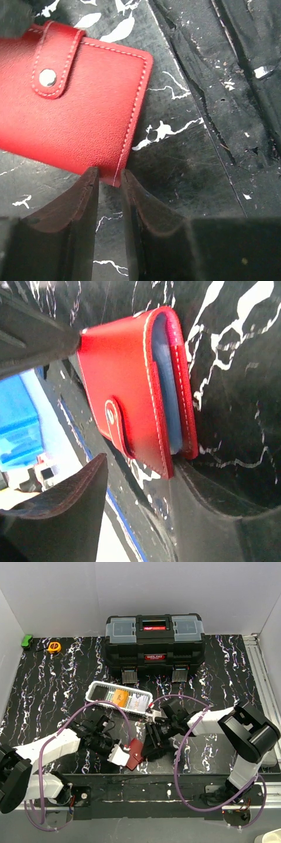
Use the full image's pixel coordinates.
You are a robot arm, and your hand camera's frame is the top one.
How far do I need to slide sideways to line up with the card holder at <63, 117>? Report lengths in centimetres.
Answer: 2.6 to the left
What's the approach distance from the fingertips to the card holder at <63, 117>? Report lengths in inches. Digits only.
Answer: 0.9
